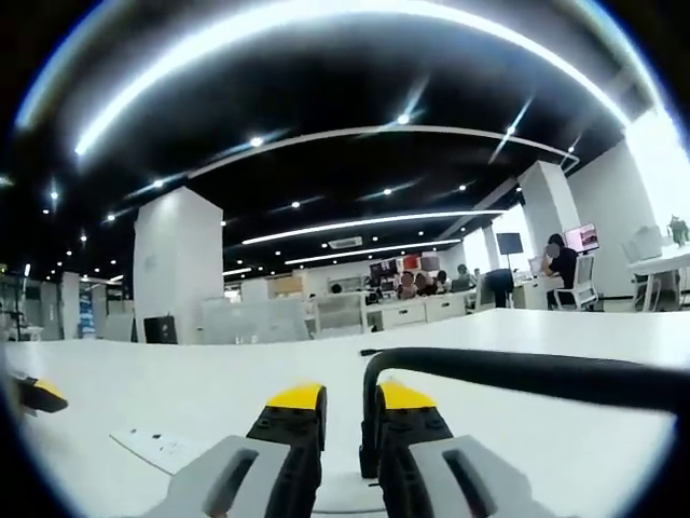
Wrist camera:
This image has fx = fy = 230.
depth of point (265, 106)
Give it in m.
About 1.885 m from the camera.
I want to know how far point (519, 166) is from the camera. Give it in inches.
Around 124.0 in.
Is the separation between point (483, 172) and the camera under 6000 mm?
Yes.
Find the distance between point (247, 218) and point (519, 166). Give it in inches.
About 223.3 in, straight-line.
